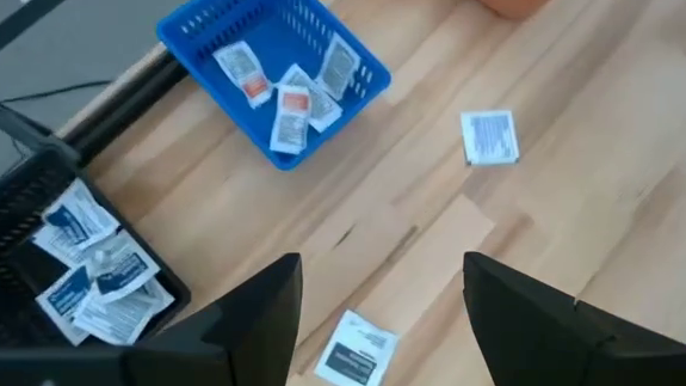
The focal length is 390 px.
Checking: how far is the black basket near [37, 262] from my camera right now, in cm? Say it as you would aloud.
thirty-one centimetres
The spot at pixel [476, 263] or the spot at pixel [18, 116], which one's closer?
the spot at pixel [476, 263]
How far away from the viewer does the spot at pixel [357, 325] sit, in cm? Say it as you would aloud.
thirty-one centimetres
